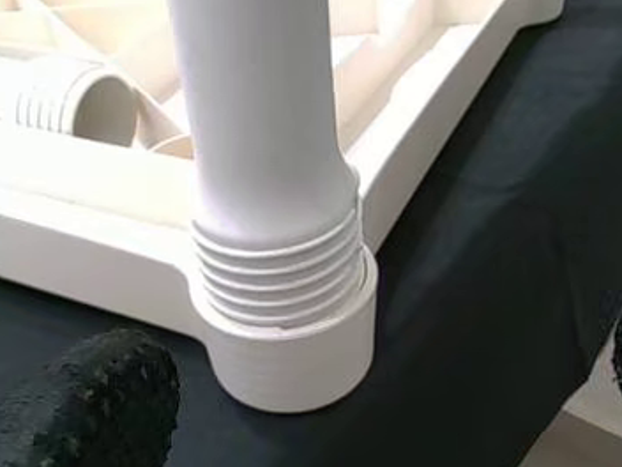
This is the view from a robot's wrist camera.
[request] Is the separation between the point at [543, 84] and the camera under 49 centimeters? True or false?
[reply] True.
[request] How far is the point at [318, 209] away from the point at [486, 62]?
[reply] 22.5 centimeters.
[request] With the point at [244, 253] as zero, what's the depth of the point at [463, 414]?
[reply] 7.8 centimeters.
[request] What distance separates the point at [318, 209] from the camera?
[reply] 18.3 centimeters.
[request] How much distance separates the camera from the point at [356, 283]?
[reply] 20.3 centimeters.
[request] Which is at less depth: the point at [320, 156] or the point at [486, 62]?
[reply] The point at [320, 156].
[request] How far off is the point at [543, 84] from the point at [244, 253]?
[reply] 24.7 centimeters.
